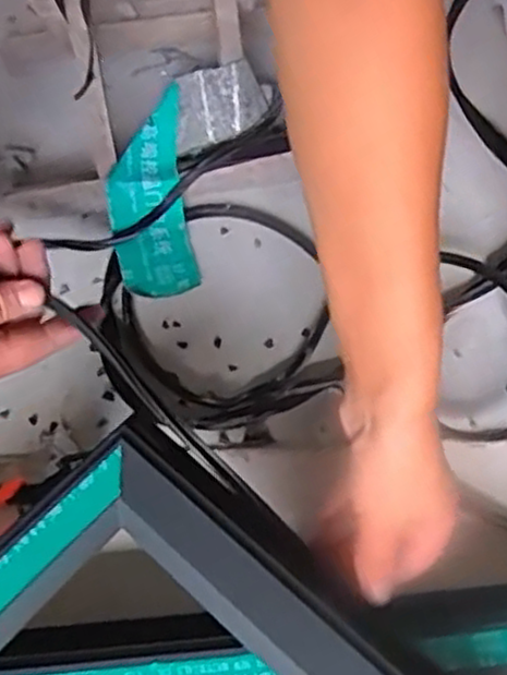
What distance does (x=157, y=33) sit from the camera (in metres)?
0.806

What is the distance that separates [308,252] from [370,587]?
33.5 cm

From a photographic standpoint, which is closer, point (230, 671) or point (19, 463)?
point (230, 671)

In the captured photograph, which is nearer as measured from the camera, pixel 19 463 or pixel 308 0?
pixel 308 0

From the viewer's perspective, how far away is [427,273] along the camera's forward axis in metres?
0.368

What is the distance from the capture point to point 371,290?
0.374 metres

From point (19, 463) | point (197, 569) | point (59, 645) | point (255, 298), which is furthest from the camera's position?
point (255, 298)

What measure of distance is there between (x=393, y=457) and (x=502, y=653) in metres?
0.160

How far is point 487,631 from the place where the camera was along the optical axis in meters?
0.455

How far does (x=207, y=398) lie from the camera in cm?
60.6

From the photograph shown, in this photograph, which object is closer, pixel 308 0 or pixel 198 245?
pixel 308 0

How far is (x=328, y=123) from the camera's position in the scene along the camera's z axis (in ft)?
1.177

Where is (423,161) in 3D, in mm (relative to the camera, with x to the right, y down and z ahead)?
(79, -81, 353)

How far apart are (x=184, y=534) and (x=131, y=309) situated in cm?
27.3

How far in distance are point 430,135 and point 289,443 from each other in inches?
11.98

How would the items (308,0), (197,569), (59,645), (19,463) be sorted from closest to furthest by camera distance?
(308,0) < (197,569) < (59,645) < (19,463)

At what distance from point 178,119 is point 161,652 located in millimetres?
446

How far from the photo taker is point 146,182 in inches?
26.67

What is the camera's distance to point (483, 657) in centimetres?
45.0

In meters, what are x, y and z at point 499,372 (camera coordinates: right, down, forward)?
(0.203, 0.029, 0.626)

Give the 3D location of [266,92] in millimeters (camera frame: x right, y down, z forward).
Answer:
(13, -234, 729)

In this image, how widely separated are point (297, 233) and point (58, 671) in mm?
407

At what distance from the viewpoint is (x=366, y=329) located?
1.244ft
